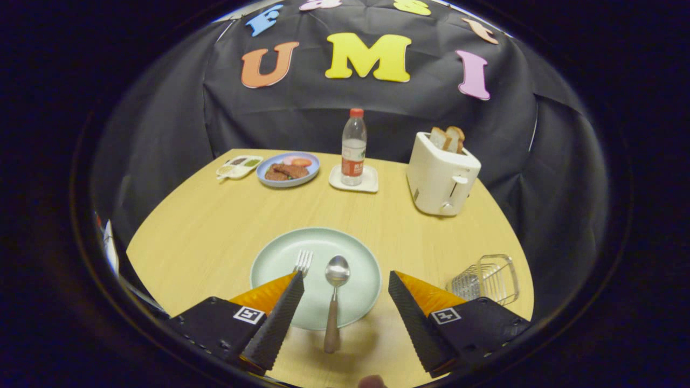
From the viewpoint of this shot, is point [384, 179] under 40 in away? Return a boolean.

True

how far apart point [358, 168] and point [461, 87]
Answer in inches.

25.0 in

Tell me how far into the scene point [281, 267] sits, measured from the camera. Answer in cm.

24.9 cm

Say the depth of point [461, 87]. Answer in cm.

45.9 cm

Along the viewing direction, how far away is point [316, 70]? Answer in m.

0.525 m

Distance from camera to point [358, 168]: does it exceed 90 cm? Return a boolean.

False

